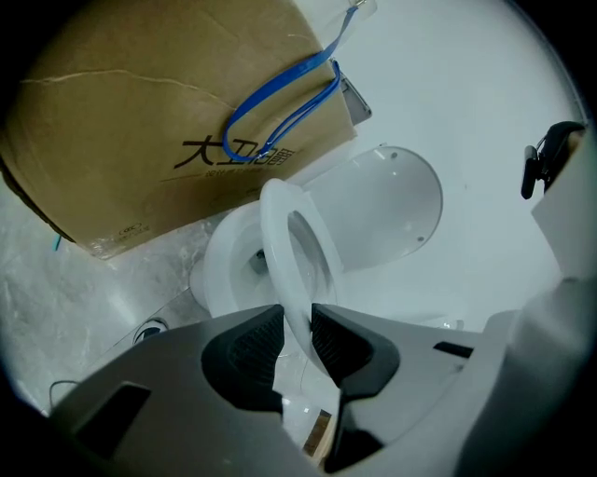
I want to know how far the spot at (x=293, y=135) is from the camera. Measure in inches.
Close to 12.3 inches.
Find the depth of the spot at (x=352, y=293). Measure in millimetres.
It's roughly 872 millimetres from the lens.
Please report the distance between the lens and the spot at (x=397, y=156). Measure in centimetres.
32.8 centimetres or so.
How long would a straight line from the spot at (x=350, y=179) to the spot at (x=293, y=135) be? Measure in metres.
Approximately 0.210 metres.
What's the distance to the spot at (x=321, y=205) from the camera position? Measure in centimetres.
Roughly 46.8 centimetres from the viewpoint.
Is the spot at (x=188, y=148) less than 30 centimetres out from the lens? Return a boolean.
true
